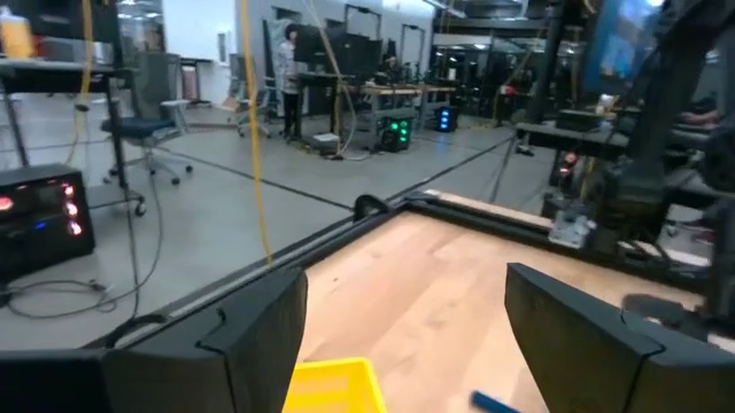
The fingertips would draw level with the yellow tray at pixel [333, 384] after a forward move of 13.2 centimeters.
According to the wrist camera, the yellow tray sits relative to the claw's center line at 17.5 centimeters down.
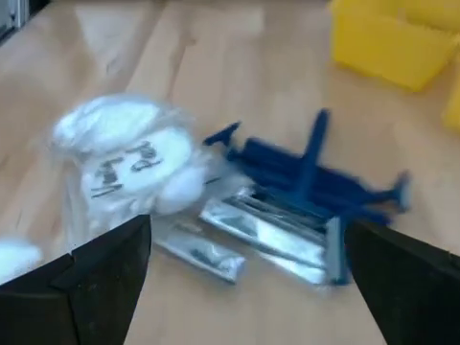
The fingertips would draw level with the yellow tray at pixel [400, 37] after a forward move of 18.2 centimeters.
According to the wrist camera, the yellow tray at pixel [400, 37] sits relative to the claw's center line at 7.2 centimeters up.
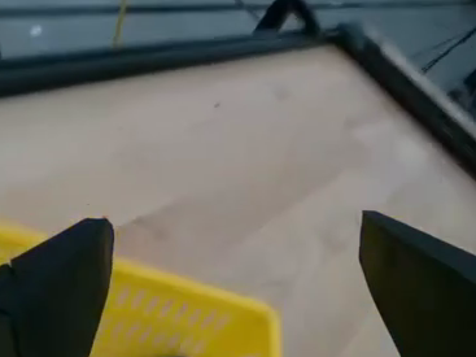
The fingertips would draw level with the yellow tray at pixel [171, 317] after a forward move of 5.9 centimeters.
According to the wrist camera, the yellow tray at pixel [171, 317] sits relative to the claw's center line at 8.2 centimeters down.
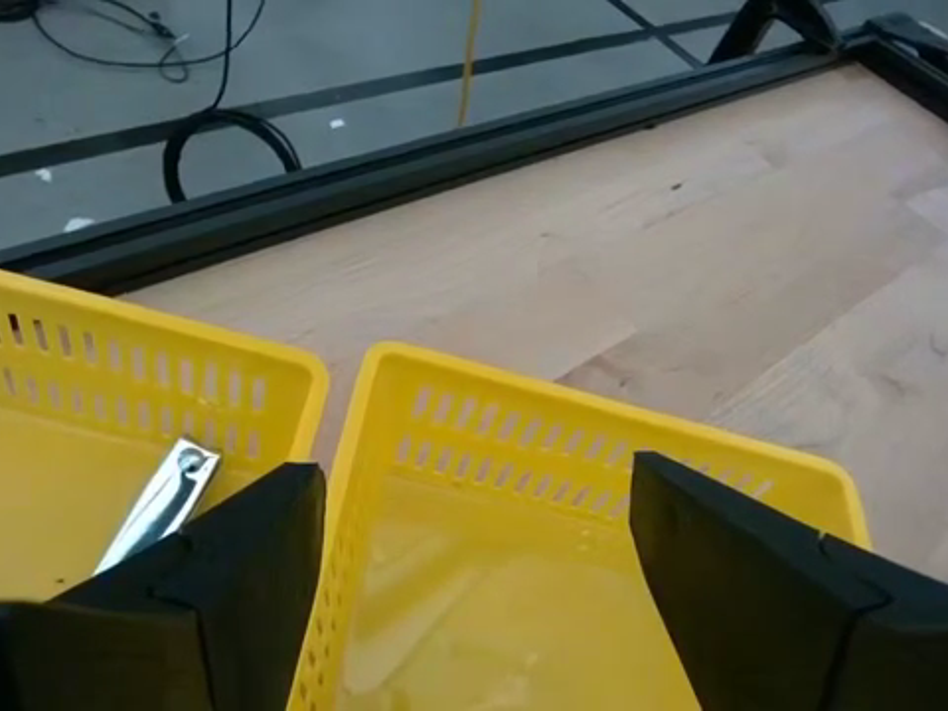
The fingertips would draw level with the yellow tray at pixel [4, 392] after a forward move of 8.6 centimeters.
